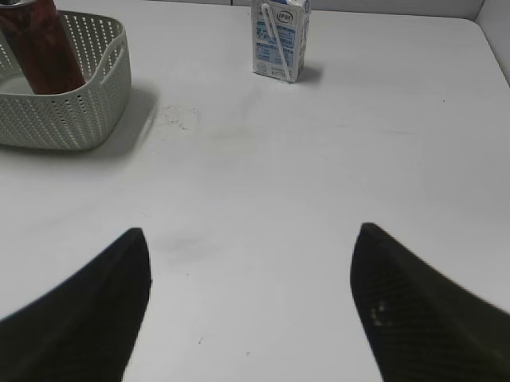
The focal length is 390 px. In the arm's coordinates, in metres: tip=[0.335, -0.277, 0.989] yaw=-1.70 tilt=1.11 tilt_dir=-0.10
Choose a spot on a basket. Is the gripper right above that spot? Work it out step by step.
Basket: pixel (76, 119)
Spot straight below the gripper: below the picture
Offset right in the picture ~ -0.172 m
Offset up in the picture ~ 0.228 m
Picture right, in the arm's axes = (cos(yaw), sin(yaw)) = (cos(-1.70), sin(-1.70)) = (-0.129, -0.992)
Picture up, in the arm's axes = (-sin(yaw), cos(yaw)) = (0.992, -0.129)
Move = offset right * picture right + offset up * picture up = -0.172 * (-0.129, -0.992) + 0.228 * (0.992, -0.129) = (0.248, 0.141) m
Target = tip + move = (0.335, -0.277) + (0.248, 0.141) = (0.583, -0.136) m
Length of the move = sqrt(0.248**2 + 0.141**2) = 0.285 m
Lined up (within 0.02 m)? 0.285 >= 0.02, so no
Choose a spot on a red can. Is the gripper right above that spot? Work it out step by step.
Red can: pixel (30, 25)
Spot straight below the gripper: below the picture
Offset right in the picture ~ -0.198 m
Offset up in the picture ~ 0.278 m
Picture right, in the arm's axes = (cos(yaw), sin(yaw)) = (cos(-1.70), sin(-1.70)) = (-0.129, -0.992)
Picture up, in the arm's axes = (-sin(yaw), cos(yaw)) = (0.992, -0.129)
Move = offset right * picture right + offset up * picture up = -0.198 * (-0.129, -0.992) + 0.278 * (0.992, -0.129) = (0.301, 0.161) m
Target = tip + move = (0.335, -0.277) + (0.301, 0.161) = (0.636, -0.116) m
Length of the move = sqrt(0.301**2 + 0.161**2) = 0.341 m
Lined up (within 0.02 m)? 0.341 >= 0.02, so no
